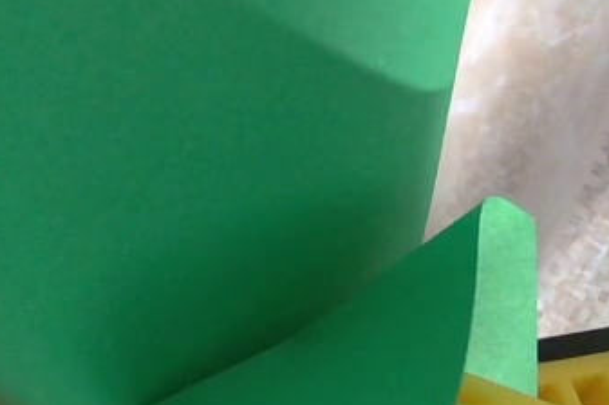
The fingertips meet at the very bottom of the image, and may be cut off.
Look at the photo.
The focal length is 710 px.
Query: Say how far the tool tip is from the sheet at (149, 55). (Unit: centimetres) Digits only.
Result: 5.9
